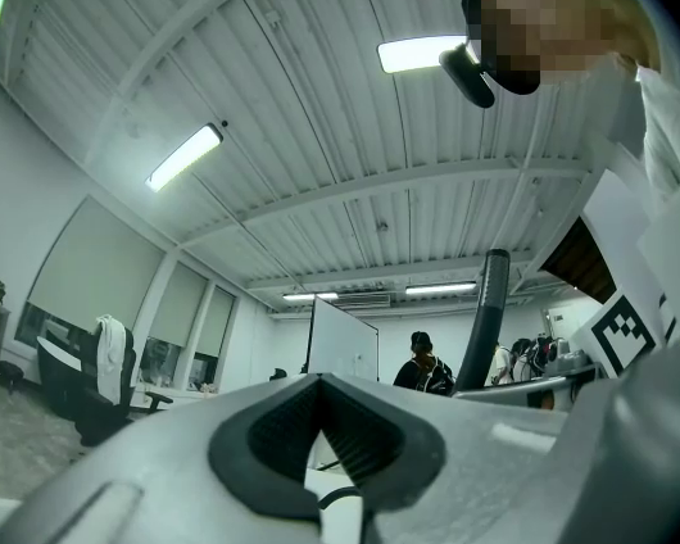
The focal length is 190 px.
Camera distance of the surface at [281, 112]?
4.1 feet
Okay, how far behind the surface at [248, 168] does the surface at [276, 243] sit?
3.6 feet
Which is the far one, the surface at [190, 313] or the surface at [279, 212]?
The surface at [190, 313]
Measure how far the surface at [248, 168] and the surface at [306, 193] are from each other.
2.1 feet
